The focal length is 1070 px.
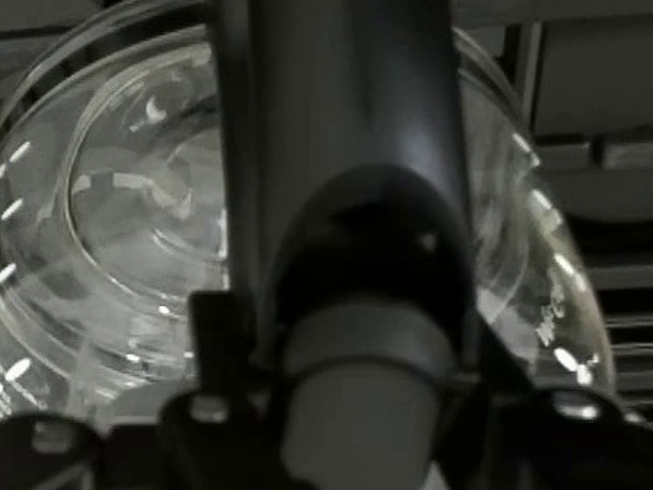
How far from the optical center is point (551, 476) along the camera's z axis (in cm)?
11.6

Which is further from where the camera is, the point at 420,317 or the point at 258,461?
the point at 420,317

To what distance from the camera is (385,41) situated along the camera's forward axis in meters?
0.153

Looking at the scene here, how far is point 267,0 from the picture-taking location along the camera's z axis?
160 mm

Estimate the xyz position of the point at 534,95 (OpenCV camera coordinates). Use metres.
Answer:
(0.060, -0.044, 0.331)

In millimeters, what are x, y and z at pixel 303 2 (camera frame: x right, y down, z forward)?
(-4, -35, 157)

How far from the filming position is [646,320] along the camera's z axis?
1.262 ft

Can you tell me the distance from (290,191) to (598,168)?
187mm

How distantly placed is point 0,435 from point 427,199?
2.55 inches

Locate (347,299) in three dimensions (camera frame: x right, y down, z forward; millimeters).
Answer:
(2, 7, 148)

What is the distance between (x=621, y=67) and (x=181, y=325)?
178 millimetres

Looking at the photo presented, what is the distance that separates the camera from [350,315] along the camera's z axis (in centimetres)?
14.5

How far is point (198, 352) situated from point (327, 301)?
0.019 meters

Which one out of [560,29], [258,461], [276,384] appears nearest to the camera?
[258,461]

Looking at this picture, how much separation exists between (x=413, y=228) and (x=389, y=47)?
0.085 ft

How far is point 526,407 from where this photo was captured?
0.442 feet

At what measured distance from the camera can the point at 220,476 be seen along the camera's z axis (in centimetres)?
10.6

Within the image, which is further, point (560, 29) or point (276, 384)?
point (560, 29)

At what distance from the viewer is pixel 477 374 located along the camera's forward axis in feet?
0.478

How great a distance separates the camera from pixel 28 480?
107 mm

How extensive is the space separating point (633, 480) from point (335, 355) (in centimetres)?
4.2

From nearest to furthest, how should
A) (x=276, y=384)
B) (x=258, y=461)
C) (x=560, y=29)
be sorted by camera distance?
(x=258, y=461) < (x=276, y=384) < (x=560, y=29)

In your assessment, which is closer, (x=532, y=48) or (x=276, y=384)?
(x=276, y=384)
